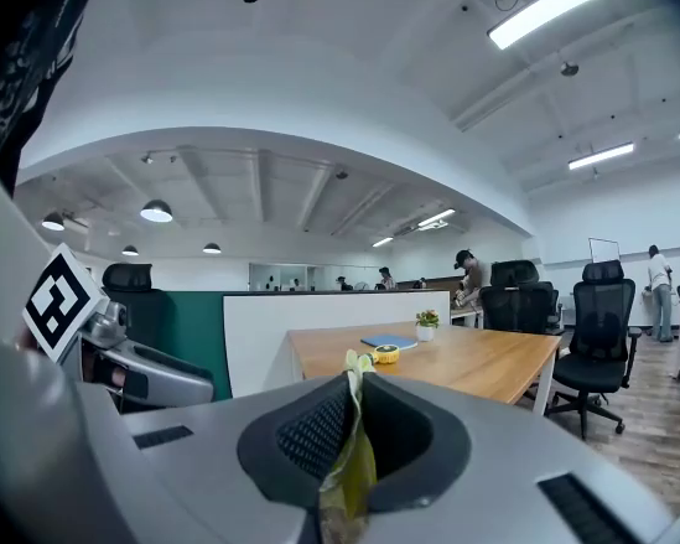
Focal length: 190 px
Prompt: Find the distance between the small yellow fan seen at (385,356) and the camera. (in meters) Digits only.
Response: 0.53

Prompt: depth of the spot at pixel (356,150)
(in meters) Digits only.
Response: 1.52

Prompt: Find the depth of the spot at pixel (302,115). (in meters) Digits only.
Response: 1.38

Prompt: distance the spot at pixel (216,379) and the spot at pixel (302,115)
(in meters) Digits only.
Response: 2.12

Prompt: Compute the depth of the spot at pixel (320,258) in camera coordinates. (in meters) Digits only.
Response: 5.29

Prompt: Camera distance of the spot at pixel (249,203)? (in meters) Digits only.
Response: 4.56

